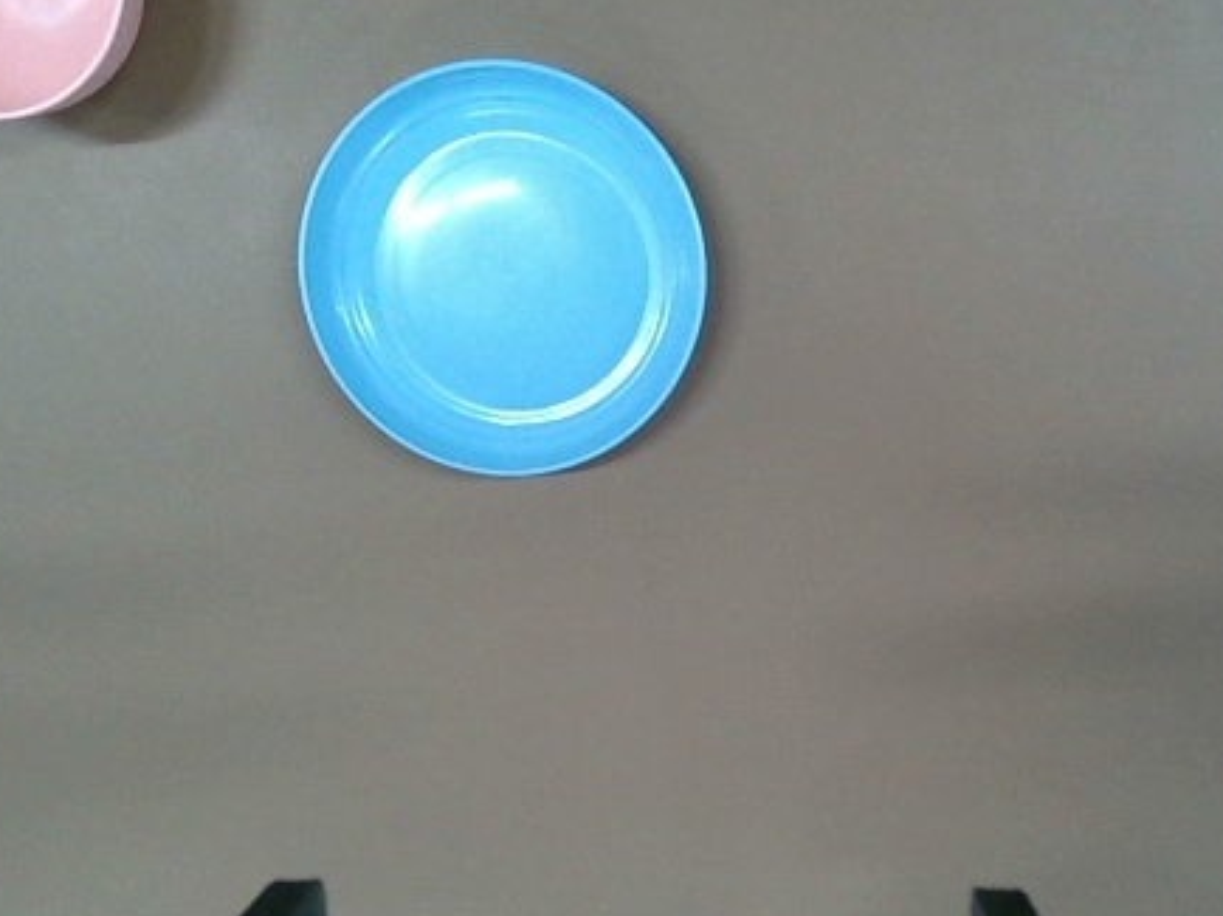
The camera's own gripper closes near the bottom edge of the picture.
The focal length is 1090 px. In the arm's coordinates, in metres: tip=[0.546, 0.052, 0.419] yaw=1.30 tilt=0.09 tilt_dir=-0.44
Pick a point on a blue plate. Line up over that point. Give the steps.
Blue plate: pixel (503, 246)
Going straight down, the gripper lands at: (714, 467)
Error right in the image ≈ -0.104 m
Error up in the image ≈ 0.114 m
Image right, in the arm's axes = (cos(yaw), sin(yaw)) = (cos(1.30), sin(1.30)) = (0.267, 0.964)
Image up, in the arm's axes = (-sin(yaw), cos(yaw)) = (-0.964, 0.267)
Move = error right × image right + error up × image up = -0.104 × (0.267, 0.964) + 0.114 × (-0.964, 0.267) = (-0.138, -0.070) m
New position = tip + move = (0.546, 0.052) + (-0.138, -0.070) = (0.408, -0.018) m
Length of the move = √((-0.138)² + (-0.070)²) = 0.155 m
Lined up before the move (within 0.02 m)? 0.155 ≥ 0.02, so no
